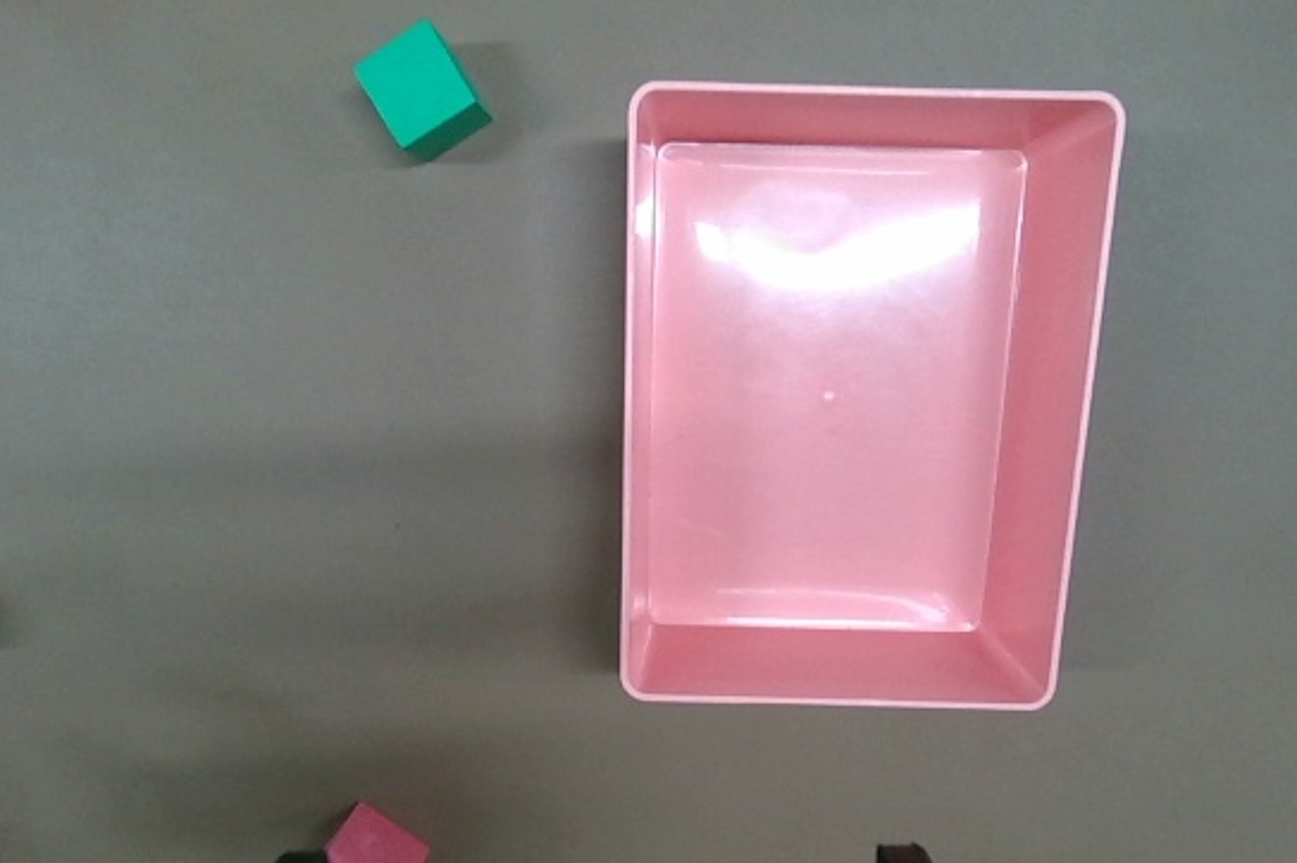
In the real world, how wide is the green cube near (413, 79), in millimeters? Reply in plain English.
Width-wise, the green cube near (413, 79) comes in at 50 mm.
How distant is the green cube near (413, 79) from the pink bin near (869, 263), in millimeters? Reply in plain English.
The distance of the pink bin near (869, 263) from the green cube near (413, 79) is about 276 mm.
Tell me the distance from the viewpoint to the pink bin. Give it in millimeters. Reply in plain English.
The pink bin is at a depth of 553 mm.
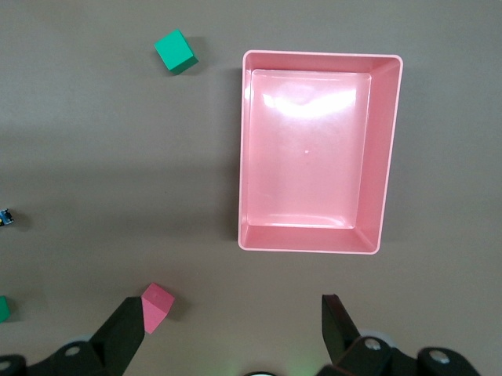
How distant is the pink bin near (319, 110) from the green cube near (175, 51), in millimeters? Reply in plain English.
The distance of the green cube near (175, 51) from the pink bin near (319, 110) is about 272 mm.
Tell me the distance from the viewpoint to the pink bin. Give it in millimeters. Reply in plain English.
The pink bin is at a depth of 562 mm.
